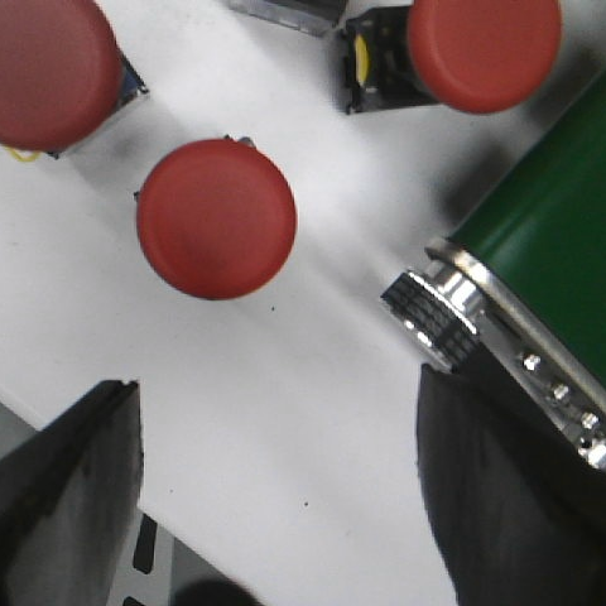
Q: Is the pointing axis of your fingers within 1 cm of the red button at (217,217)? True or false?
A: false
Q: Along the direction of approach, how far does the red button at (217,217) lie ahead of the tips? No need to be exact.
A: The axial distance from the jaws to the red button at (217,217) is 5 cm.
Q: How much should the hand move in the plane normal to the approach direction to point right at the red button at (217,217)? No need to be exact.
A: Aligning the claw with the red button at (217,217) in the gripper frame takes 1 cm to the left and 3 cm up.
